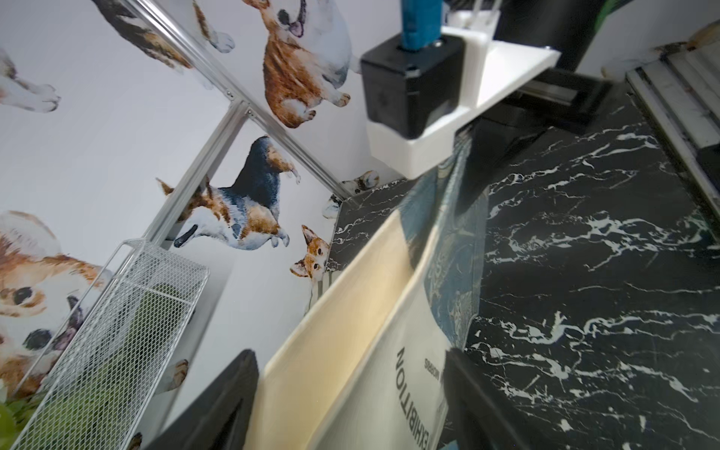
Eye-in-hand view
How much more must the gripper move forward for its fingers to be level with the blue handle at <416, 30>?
approx. 1.7 in
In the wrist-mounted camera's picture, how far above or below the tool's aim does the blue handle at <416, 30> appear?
4.1 in up
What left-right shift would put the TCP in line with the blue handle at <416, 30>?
0.9 in to the right
